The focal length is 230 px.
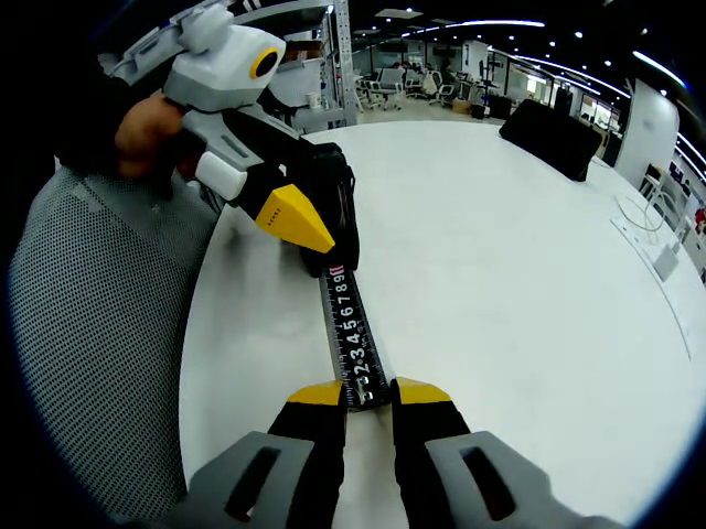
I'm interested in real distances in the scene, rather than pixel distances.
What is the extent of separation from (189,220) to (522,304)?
349mm

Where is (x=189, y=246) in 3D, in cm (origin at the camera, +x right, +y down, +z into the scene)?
(-19.6, -2.8, 21.3)

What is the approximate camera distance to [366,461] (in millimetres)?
95

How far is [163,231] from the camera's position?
0.182 metres

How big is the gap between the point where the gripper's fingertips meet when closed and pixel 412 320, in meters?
0.049

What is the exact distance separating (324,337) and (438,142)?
0.390 metres

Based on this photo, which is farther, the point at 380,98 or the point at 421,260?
the point at 380,98

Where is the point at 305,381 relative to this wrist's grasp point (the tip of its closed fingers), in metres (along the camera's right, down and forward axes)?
(-0.039, 0.006, 0.003)

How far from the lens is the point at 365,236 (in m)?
0.208

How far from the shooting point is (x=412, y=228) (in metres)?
0.211

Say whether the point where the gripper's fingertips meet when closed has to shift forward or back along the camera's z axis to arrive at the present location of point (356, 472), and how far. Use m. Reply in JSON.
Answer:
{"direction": "back", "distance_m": 0.034}

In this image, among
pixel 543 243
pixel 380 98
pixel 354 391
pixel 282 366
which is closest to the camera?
pixel 354 391

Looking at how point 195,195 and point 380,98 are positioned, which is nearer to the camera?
point 195,195

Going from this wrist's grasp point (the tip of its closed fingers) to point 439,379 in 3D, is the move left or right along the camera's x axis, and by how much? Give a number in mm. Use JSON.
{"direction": "right", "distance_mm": 42}

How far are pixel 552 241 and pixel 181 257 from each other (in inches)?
15.74

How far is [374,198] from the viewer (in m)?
0.247

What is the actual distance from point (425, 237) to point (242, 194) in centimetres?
15.2

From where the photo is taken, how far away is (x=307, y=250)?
169 mm

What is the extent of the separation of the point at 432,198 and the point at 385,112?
3.983 m

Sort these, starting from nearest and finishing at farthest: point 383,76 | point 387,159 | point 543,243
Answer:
point 543,243 < point 387,159 < point 383,76

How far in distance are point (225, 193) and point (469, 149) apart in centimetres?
39.7

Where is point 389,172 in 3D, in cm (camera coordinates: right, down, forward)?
(3.7, -13.0, 28.8)

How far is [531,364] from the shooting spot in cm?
11.8

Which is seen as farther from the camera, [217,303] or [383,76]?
[383,76]

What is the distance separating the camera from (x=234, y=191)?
0.387ft

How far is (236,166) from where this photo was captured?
4.44 inches

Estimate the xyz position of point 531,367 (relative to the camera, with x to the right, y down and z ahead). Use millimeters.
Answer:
(114, 65, 117)
